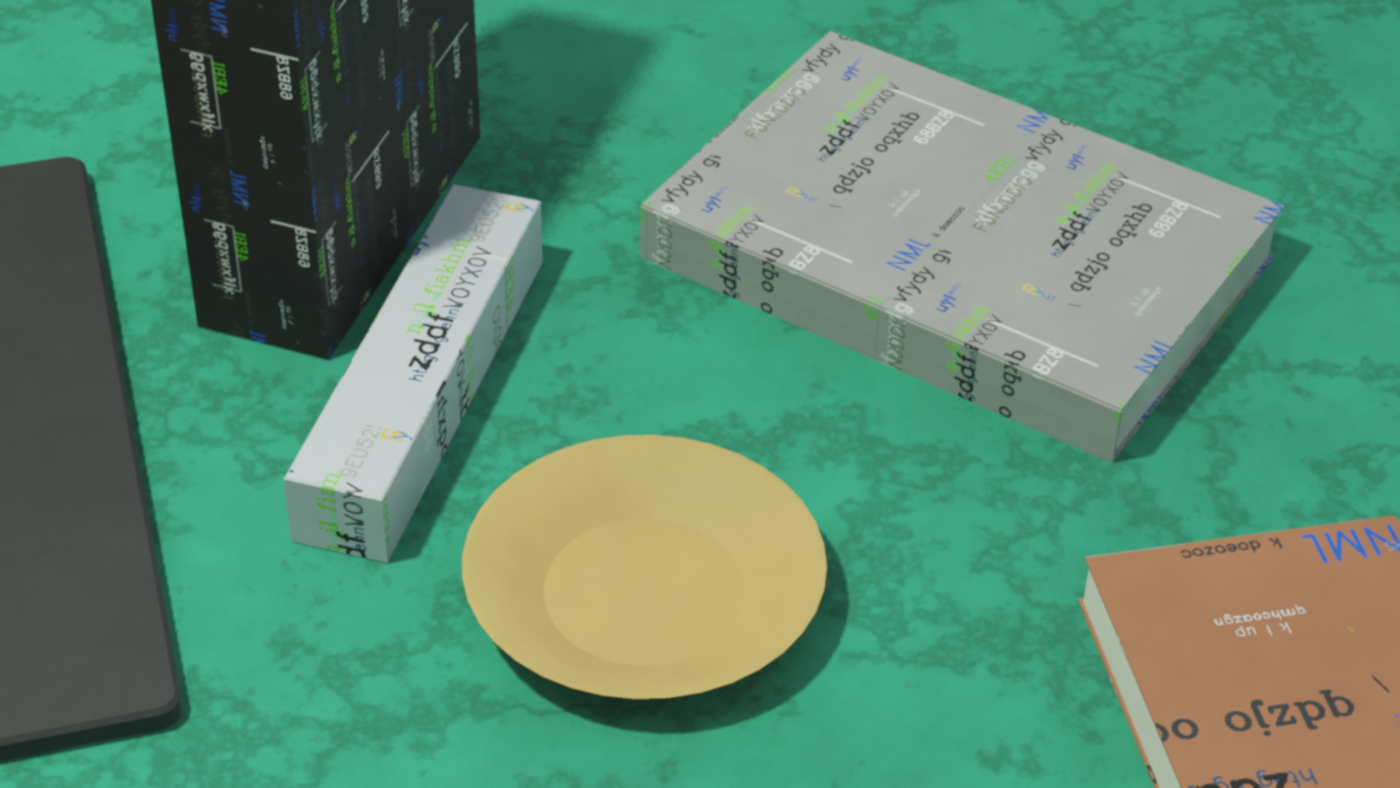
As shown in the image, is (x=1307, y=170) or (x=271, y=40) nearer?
(x=271, y=40)

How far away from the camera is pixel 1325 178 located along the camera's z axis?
50.05 inches

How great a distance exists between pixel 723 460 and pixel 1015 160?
230 millimetres

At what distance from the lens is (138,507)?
108.1cm

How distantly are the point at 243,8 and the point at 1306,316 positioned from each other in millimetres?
484

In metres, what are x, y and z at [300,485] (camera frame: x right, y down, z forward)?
(-0.157, 0.036, 1.060)

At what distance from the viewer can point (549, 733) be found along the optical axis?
3.327ft

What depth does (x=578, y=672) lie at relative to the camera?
3.335ft

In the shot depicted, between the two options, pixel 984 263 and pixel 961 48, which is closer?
pixel 984 263

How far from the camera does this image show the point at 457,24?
3.991 feet

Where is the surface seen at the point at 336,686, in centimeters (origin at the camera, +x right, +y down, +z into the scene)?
(-13.8, 11.1, 102.9)

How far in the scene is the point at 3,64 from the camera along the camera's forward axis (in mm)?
1320

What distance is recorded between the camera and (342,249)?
1.15 metres

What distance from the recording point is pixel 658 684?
3.319 ft

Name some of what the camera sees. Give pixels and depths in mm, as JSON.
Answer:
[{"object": "book", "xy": [964, 240], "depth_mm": 1185}]

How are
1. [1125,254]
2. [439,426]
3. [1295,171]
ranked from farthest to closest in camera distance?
[1295,171] → [1125,254] → [439,426]

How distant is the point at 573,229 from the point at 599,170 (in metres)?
0.04

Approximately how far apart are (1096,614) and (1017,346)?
5.35 inches
